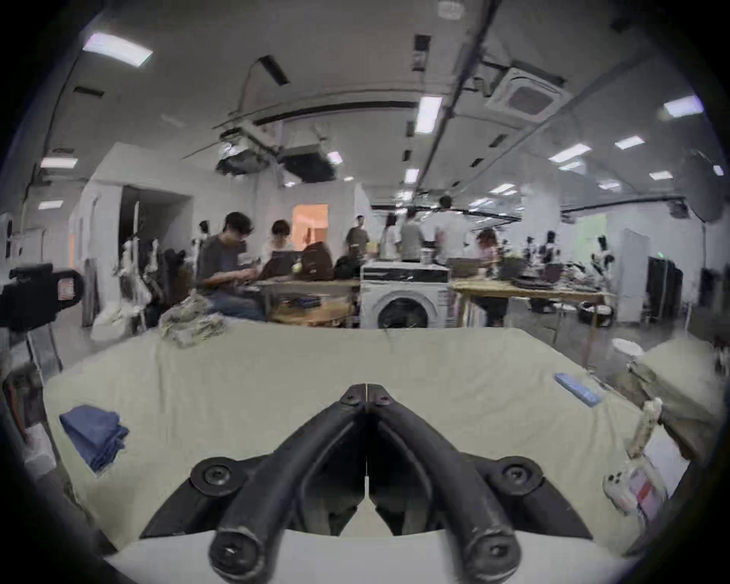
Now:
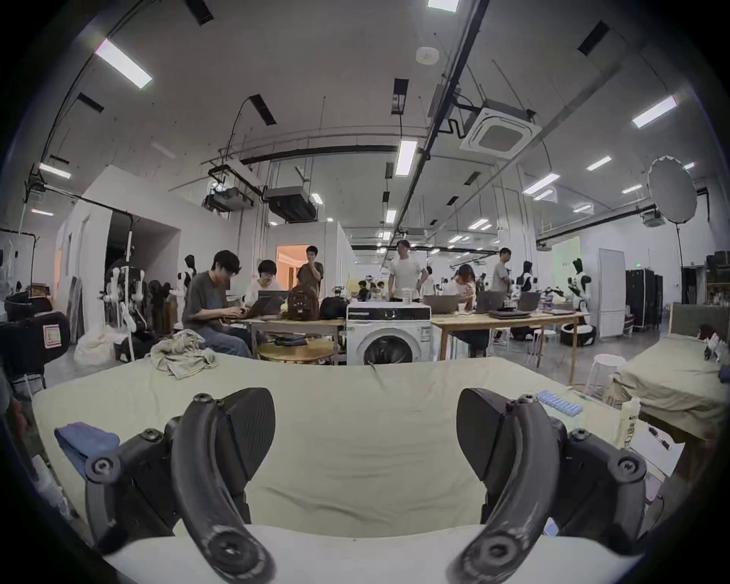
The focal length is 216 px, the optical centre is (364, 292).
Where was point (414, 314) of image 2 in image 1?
[432, 276]
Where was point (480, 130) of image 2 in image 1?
[508, 91]
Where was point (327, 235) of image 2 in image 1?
[346, 195]
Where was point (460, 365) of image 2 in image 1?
[476, 335]
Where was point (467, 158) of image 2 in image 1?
[492, 119]
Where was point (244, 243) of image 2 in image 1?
[259, 205]
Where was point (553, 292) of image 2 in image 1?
[575, 266]
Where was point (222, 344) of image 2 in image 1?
[232, 308]
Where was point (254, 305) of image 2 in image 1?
[266, 266]
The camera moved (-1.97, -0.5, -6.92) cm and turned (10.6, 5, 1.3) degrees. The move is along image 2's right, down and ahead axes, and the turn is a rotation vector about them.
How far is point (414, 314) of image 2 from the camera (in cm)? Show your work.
In image 1: (432, 276)
Lens distortion: small
Corrected for the turn = (432, 276) rotated by (-10.6, -5, -1.3) degrees = (412, 315)
Shift in x = 412 − 414 = -2 px, too small to triangulate
Estimated depth ≈ 144.7 cm
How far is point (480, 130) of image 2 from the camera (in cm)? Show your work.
In image 1: (508, 91)
Lens distortion: too large to triangulate
Estimated depth ≈ 226.7 cm
